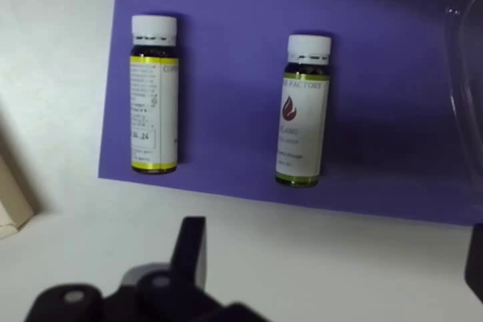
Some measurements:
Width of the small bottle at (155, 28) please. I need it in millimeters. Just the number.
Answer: 23
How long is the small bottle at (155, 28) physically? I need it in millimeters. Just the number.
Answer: 78
